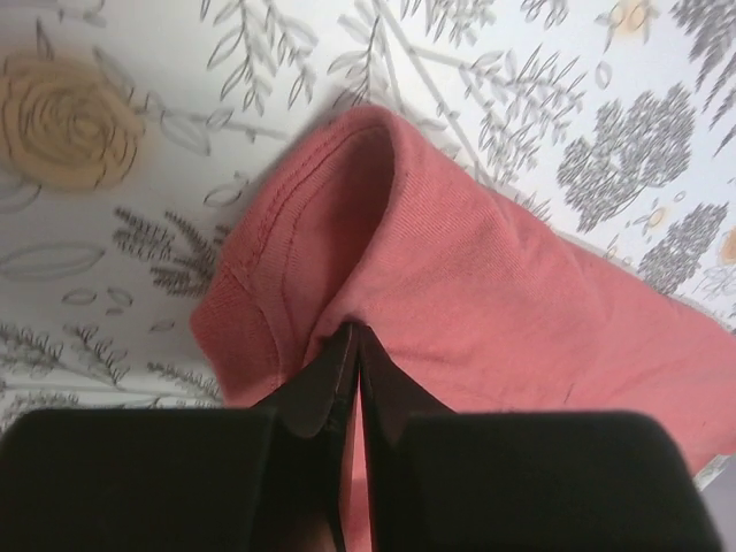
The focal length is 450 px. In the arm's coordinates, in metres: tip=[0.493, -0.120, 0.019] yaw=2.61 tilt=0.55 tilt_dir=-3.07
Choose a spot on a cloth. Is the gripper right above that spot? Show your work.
Cloth: at (369, 229)
Spot straight below the gripper: (349, 328)
Error right in the image ≈ 0.005 m
Error up in the image ≈ 0.039 m
Image right, in the arm's axes = (cos(yaw), sin(yaw)) = (cos(2.61), sin(2.61)) = (-0.862, 0.507)
Image up, in the arm's axes = (-sin(yaw), cos(yaw)) = (-0.507, -0.862)
Move = error right × image right + error up × image up = 0.005 × (-0.862, 0.507) + 0.039 × (-0.507, -0.862) = (-0.024, -0.031) m
Goal = tip + move = (0.493, -0.120) + (-0.024, -0.031) = (0.469, -0.151) m
Distance to move = √((-0.024)² + (-0.031)²) = 0.039 m
Lined up (within 0.02 m)? 0.039 ≥ 0.02, so no
